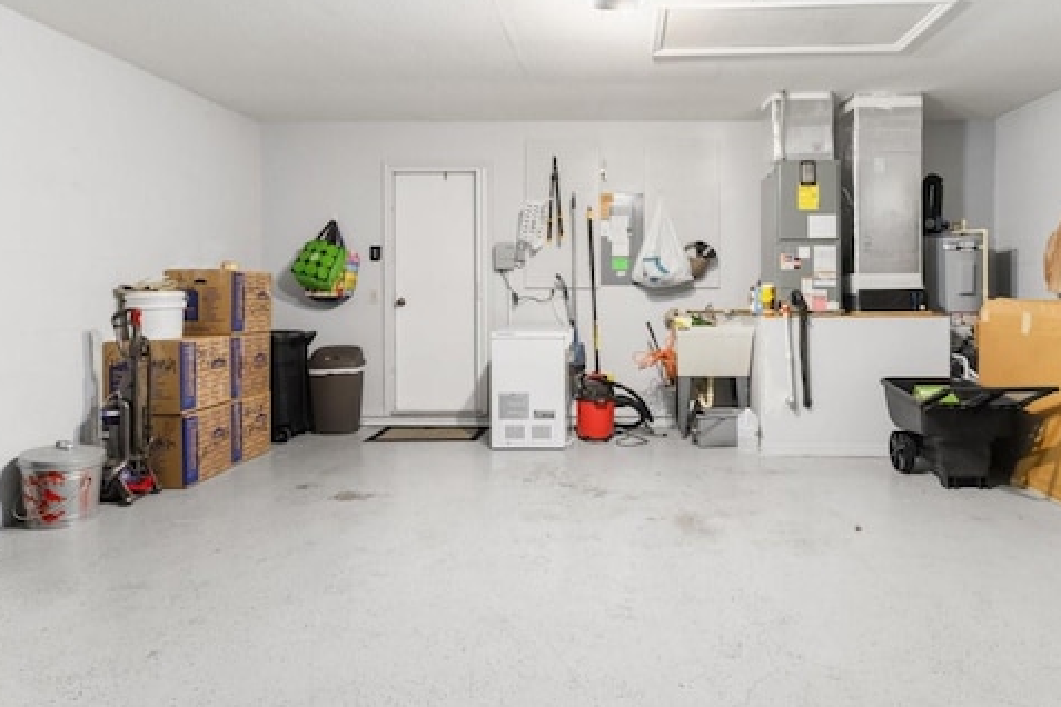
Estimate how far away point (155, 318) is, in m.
4.13
